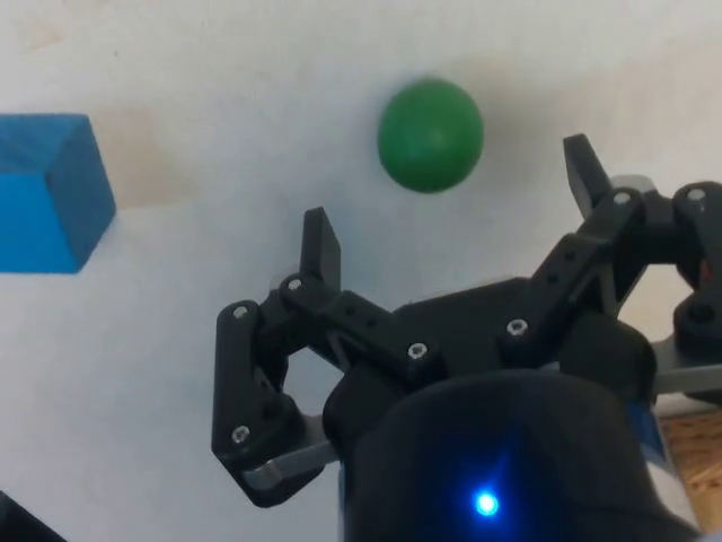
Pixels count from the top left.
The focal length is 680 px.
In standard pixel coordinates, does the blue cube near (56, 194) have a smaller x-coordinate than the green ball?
yes
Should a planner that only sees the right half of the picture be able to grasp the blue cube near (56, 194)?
no
